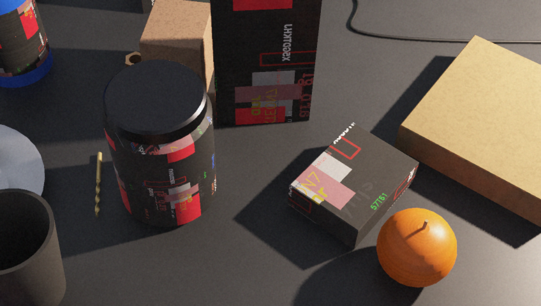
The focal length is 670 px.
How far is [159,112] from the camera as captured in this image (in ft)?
1.540

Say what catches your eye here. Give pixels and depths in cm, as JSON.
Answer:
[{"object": "box", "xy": [352, 184], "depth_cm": 54.9}, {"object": "jar", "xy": [161, 141], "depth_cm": 46.6}]

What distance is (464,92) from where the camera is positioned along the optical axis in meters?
0.614

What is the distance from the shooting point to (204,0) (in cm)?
73.4

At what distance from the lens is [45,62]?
2.134ft

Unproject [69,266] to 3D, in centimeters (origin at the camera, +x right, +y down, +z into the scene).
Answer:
(-15.8, 8.9, 52.8)

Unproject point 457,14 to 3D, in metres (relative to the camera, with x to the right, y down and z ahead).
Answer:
(0.203, -0.151, 0.730)

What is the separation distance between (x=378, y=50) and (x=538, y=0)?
208 mm

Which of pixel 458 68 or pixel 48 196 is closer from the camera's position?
pixel 48 196

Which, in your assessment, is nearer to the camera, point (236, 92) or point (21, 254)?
point (21, 254)

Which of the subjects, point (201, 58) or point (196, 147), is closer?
point (196, 147)

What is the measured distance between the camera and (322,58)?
0.681 metres

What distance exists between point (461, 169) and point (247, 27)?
0.719ft

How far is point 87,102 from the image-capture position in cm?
63.6

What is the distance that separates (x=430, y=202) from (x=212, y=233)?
18.8cm

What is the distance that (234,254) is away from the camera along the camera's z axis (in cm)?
53.9

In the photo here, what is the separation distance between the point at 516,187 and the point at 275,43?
230 millimetres

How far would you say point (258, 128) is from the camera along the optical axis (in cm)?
62.2
